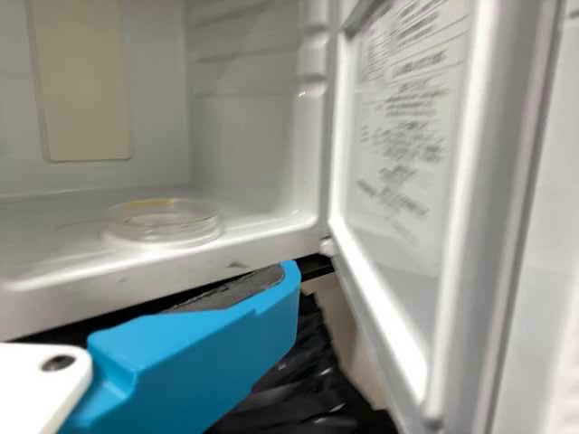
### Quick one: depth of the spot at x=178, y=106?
541mm

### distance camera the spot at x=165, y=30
510mm

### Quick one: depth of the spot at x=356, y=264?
297mm

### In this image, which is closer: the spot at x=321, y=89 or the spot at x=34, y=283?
The spot at x=34, y=283

